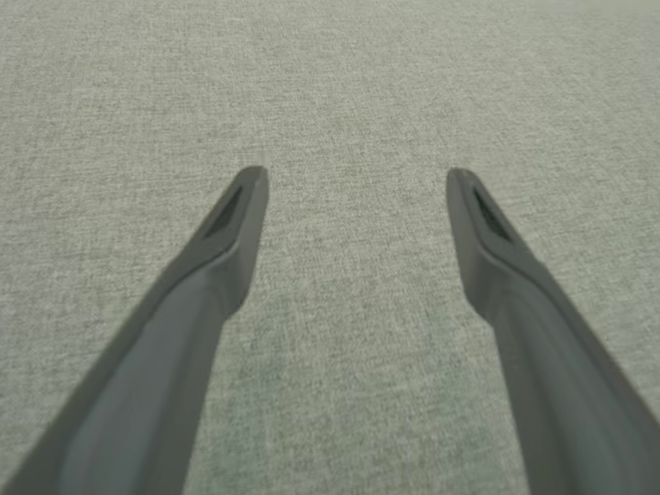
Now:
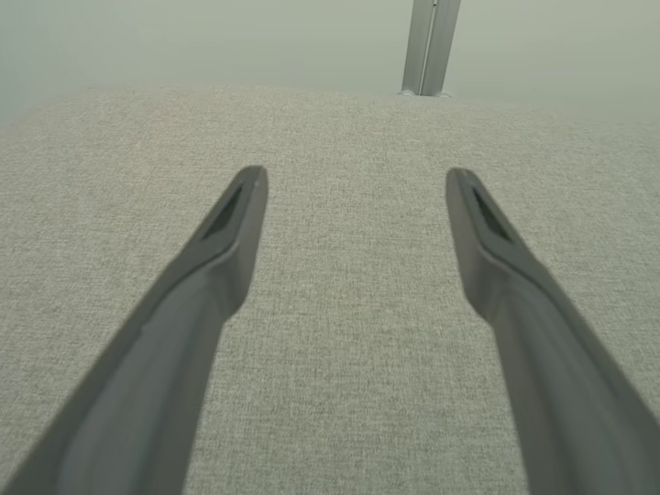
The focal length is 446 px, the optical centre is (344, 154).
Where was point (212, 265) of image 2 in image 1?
on the gripper
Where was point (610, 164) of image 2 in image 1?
[501, 35]
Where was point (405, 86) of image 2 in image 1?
out of view
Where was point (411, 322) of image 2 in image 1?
hidden
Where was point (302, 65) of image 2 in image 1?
out of view
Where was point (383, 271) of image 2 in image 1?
[157, 244]
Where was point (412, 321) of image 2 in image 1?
hidden
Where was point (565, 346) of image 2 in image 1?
on the gripper
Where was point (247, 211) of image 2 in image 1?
on the gripper
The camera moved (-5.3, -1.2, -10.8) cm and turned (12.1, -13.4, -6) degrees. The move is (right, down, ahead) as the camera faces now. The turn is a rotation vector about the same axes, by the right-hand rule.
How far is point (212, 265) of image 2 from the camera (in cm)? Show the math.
Same point in image 1: it moves with the camera, so can't triangulate
Depth by eye ~ 7.3 cm
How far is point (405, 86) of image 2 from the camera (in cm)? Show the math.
Same point in image 1: out of view, so can't triangulate
Depth by eye ~ 78.9 cm
